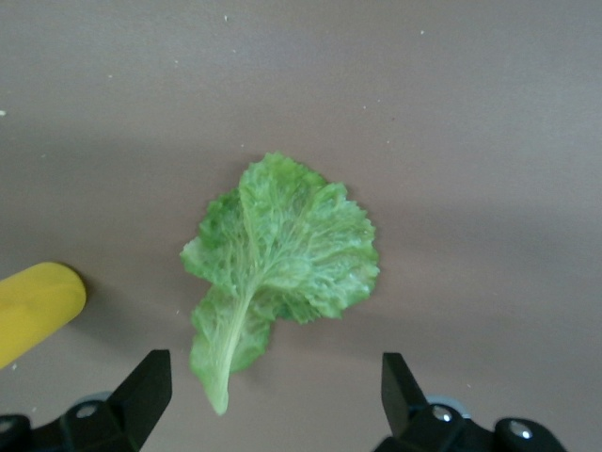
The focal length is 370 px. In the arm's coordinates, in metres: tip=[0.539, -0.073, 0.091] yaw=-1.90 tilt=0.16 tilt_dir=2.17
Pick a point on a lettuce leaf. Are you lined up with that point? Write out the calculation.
Lettuce leaf: pixel (283, 249)
Where the gripper would land: (295, 296)
Offset right in the image ≈ -0.007 m
Offset up in the image ≈ 0.030 m
Image right, in the arm's axes = (cos(yaw), sin(yaw)) = (cos(-1.90), sin(-1.90)) = (-0.323, -0.946)
Image up, in the arm's axes = (-sin(yaw), cos(yaw)) = (0.946, -0.323)
Move = offset right * image right + offset up * image up = -0.007 * (-0.323, -0.946) + 0.030 * (0.946, -0.323) = (0.031, -0.003) m
Goal = tip + move = (0.539, -0.073) + (0.031, -0.003) = (0.570, -0.076) m
Length of the move = sqrt(0.031^2 + (-0.003)^2) = 0.031 m
Lined up (within 0.02 m)? 0.031 >= 0.02, so no
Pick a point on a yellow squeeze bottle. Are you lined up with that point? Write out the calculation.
Yellow squeeze bottle: pixel (42, 297)
Where the gripper would land: (295, 296)
Offset right in the image ≈ -0.165 m
Offset up in the image ≈ 0.000 m
Image right, in the arm's axes = (cos(yaw), sin(yaw)) = (cos(-1.90), sin(-1.90)) = (-0.323, -0.946)
Image up, in the arm's axes = (-sin(yaw), cos(yaw)) = (0.946, -0.323)
Move = offset right * image right + offset up * image up = -0.165 * (-0.323, -0.946) + 0.000 * (0.946, -0.323) = (0.053, 0.156) m
Goal = tip + move = (0.539, -0.073) + (0.053, 0.156) = (0.592, 0.083) m
Length of the move = sqrt(0.053^2 + 0.156^2) = 0.165 m
Lined up (within 0.02 m)? 0.165 >= 0.02, so no
